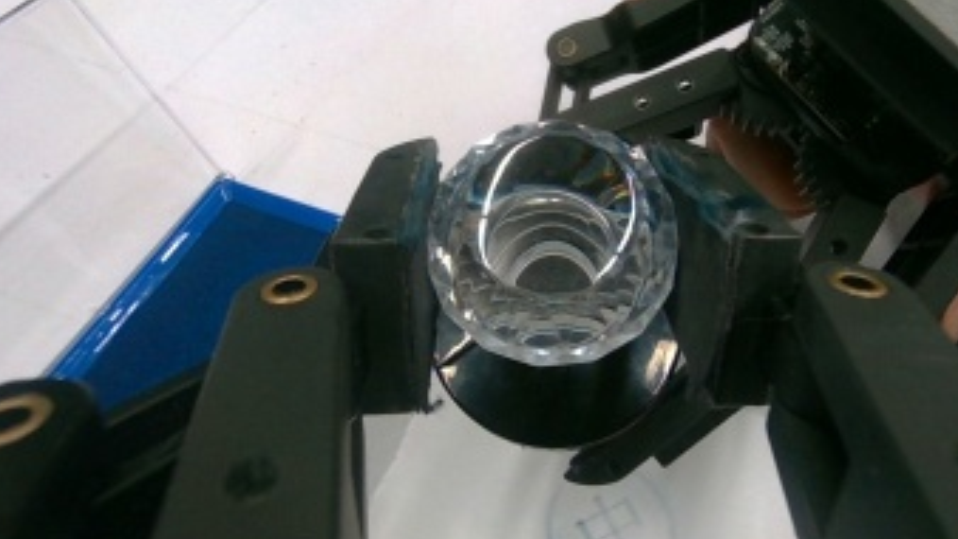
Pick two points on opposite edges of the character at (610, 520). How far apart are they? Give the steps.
Actual span ≈ 3.9 cm
Edges: (548, 520), (670, 520)
Apparent span = 670 − 548 = 122 px
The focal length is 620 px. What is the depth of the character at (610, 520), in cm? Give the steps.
Depth = focal length × actual span ÷ apparent span = 620 × 3.9 ÷ 122 = 19.8 cm
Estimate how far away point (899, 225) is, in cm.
13.7
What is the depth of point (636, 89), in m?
0.143
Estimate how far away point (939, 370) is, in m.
0.062
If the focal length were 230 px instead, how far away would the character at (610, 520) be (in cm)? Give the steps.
Depth = focal length × actual span ÷ apparent span = 230 × 3.9 ÷ 122 = 7.4 cm
